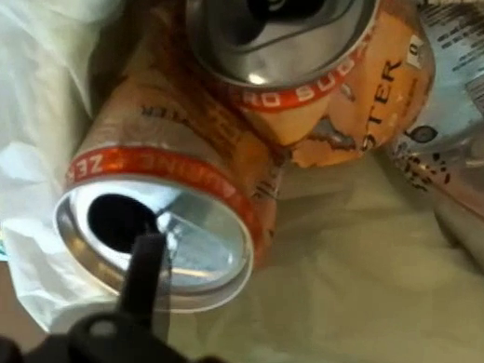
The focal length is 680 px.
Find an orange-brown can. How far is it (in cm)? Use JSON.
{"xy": [175, 170], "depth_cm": 15.8}
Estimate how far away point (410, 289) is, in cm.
27.9
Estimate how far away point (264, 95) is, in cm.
17.3
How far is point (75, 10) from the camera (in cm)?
15.8
